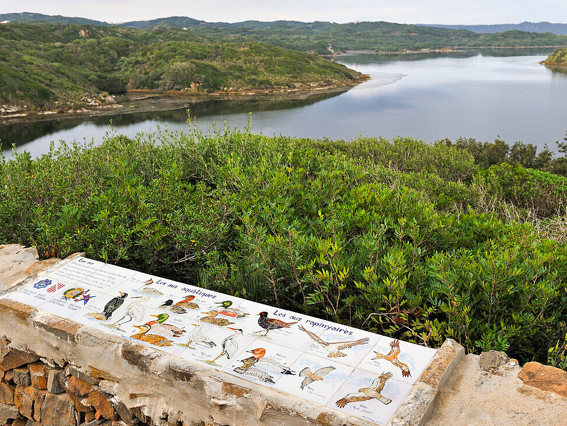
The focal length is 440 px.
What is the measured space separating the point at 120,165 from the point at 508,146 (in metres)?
13.4

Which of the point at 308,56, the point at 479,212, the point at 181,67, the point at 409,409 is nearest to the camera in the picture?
the point at 409,409

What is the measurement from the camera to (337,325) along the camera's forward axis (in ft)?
9.20

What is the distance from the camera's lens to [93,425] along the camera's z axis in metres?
3.01

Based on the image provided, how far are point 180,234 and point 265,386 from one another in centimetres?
206

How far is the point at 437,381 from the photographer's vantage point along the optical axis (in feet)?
7.27

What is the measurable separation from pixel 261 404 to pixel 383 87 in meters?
50.1

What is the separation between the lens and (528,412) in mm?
2034

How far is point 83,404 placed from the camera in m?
3.05

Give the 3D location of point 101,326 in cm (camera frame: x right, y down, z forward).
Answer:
(-121, 76, 294)

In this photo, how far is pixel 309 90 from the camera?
51.4 m

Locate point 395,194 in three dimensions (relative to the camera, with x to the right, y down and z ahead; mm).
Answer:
(1233, -209, 4759)

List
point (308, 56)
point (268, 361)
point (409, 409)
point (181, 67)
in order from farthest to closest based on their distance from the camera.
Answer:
point (308, 56)
point (181, 67)
point (268, 361)
point (409, 409)

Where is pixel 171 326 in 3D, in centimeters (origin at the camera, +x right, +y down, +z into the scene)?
(-74, 74, 288)

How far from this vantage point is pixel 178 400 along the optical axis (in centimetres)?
257

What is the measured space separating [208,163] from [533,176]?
675 cm

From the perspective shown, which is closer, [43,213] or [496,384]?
[496,384]

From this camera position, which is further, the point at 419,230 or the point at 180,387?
the point at 419,230

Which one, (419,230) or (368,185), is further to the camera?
(368,185)

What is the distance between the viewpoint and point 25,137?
93.4 ft

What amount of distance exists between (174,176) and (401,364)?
11.3 feet

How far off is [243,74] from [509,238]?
179 feet

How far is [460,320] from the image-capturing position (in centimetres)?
275
